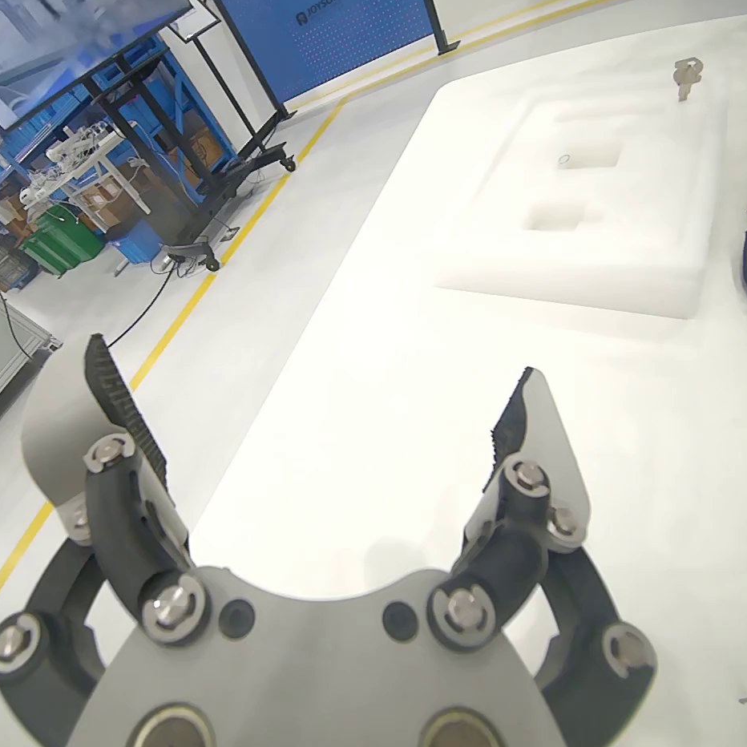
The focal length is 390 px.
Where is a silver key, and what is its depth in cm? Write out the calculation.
Location: (687, 70)
Edge pixels: (683, 100), (690, 58)
Span in pixels = sqrt((690 - 683)^2 + (100 - 58)^2) = 43 px
Actual span ≈ 3.6 cm
Distance = focal length * actual span / span in pixels = 390 * 3.6 / 43 = 32.7 cm
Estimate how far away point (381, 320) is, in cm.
38.2
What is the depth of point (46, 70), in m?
1.673
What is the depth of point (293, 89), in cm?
340.3
